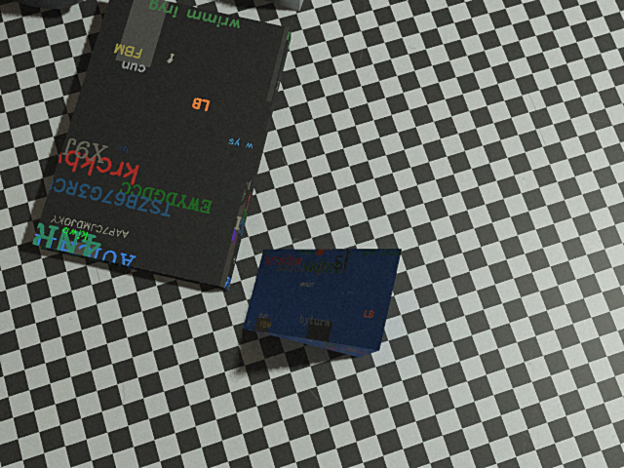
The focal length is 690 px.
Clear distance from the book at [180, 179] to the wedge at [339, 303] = 0.014 m
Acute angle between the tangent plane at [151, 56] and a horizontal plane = 0°
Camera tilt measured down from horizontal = 78°
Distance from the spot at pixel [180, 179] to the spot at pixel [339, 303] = 0.133 m
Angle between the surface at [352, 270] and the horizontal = 53°
